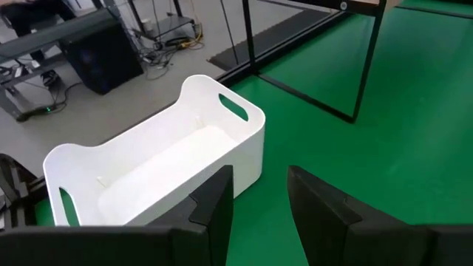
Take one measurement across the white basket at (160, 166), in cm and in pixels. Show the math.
Real span ~ 20.0 cm
Edge pixels: (47, 186), (265, 120)
Span in the image = sqrt((265 - 47)**2 + (186 - 120)**2) = 228 px
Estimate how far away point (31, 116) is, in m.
2.236
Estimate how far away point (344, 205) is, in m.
0.067
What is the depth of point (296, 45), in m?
0.472
